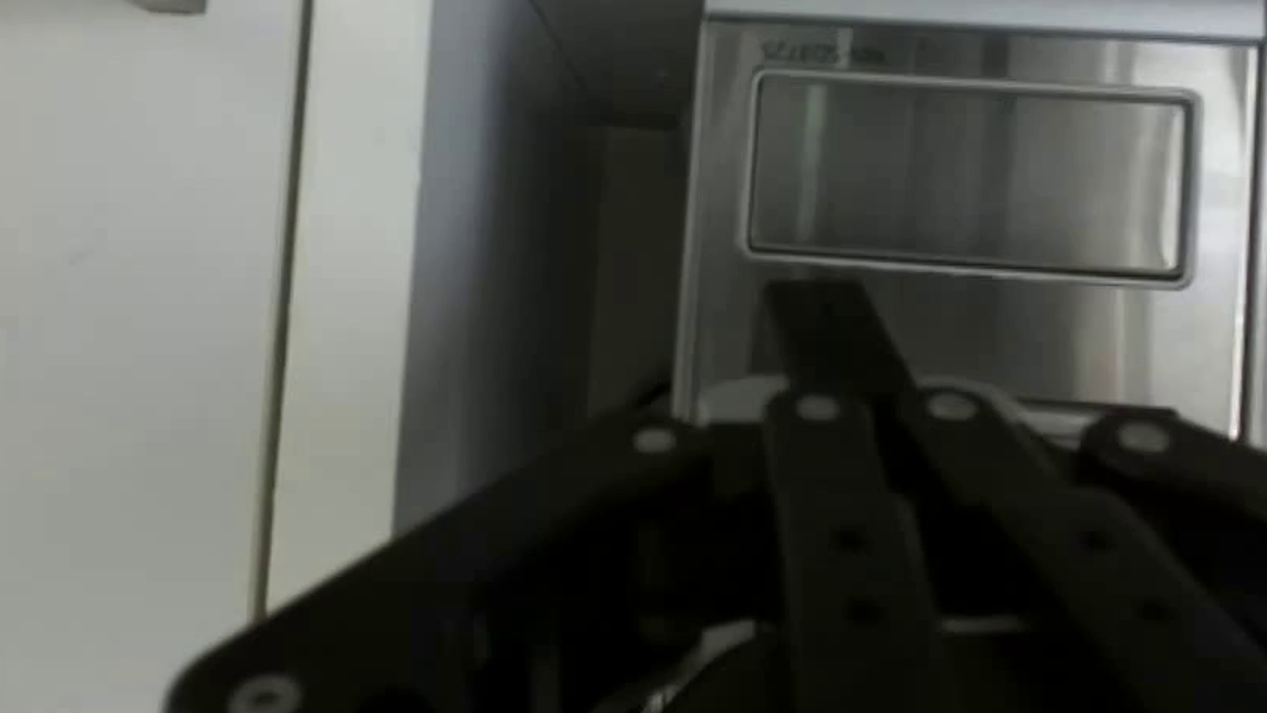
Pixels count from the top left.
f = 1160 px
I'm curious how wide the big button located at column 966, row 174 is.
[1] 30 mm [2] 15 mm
1
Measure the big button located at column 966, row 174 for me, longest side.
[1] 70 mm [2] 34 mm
1
